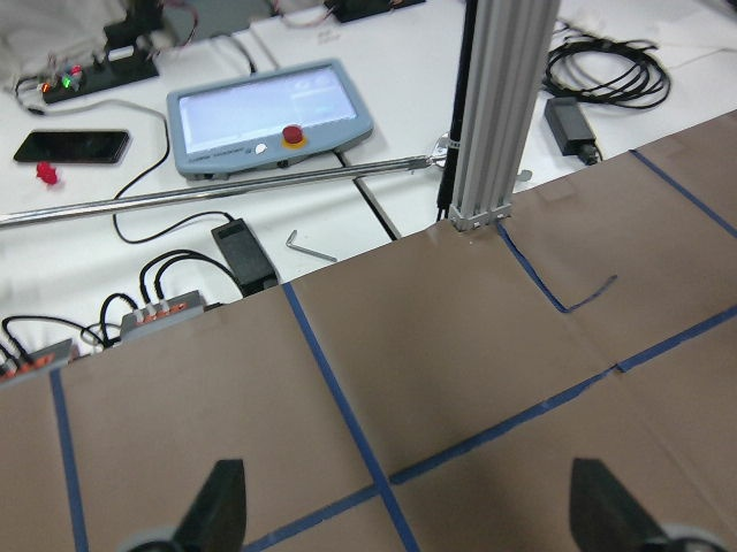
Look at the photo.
How far away from the viewer does pixel [265, 132] sit?
Options: 6.1 inches | 59.5 inches | 27.8 inches | 13.0 inches
27.8 inches
Camera-to-pixel [641, 260] range?
Options: 8.5 inches | 13.6 inches | 21.9 inches
21.9 inches
i need the depth for pixel [565, 319]
Options: 20.4 inches | 43.1 inches
20.4 inches
